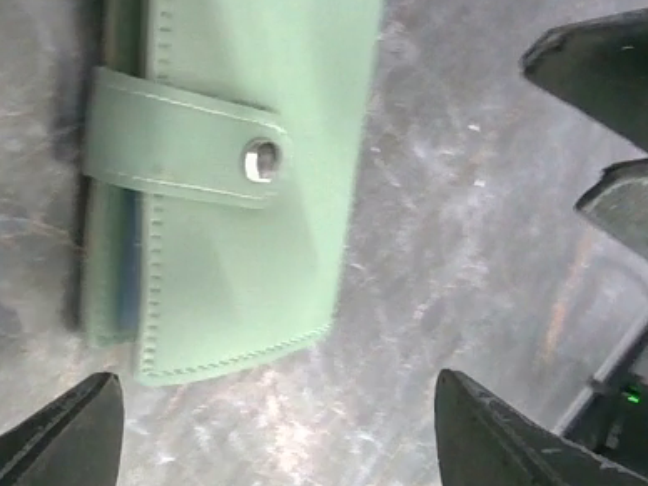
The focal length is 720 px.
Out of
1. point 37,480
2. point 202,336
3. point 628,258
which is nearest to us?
point 37,480

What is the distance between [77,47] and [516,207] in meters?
0.213

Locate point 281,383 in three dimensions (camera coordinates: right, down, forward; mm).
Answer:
(-14, 44, 224)

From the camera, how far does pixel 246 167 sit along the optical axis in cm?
16.0

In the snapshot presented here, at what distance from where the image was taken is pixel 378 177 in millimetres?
235

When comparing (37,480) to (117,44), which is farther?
(117,44)

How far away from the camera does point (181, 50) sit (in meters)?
0.146

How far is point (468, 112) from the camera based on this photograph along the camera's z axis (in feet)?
0.869

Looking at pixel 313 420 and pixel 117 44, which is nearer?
pixel 117 44

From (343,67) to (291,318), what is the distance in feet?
0.213

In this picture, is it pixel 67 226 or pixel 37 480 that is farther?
pixel 67 226

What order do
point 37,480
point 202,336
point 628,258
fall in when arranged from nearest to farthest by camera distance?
1. point 37,480
2. point 202,336
3. point 628,258

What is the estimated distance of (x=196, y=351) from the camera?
16.6 centimetres

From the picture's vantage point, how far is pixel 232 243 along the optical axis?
0.166 metres

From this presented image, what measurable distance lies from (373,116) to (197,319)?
0.307 ft

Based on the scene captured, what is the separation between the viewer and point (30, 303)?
152mm

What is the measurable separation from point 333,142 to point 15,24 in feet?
0.261

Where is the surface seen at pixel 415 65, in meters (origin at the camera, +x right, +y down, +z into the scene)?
(0.028, -0.056, 0.235)

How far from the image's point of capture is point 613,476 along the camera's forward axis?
9.0 cm

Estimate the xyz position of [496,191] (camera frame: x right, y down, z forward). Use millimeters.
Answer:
(69, -20, 296)

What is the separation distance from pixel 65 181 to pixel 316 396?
12.0 centimetres

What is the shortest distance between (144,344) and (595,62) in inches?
5.33

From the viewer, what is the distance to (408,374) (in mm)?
281
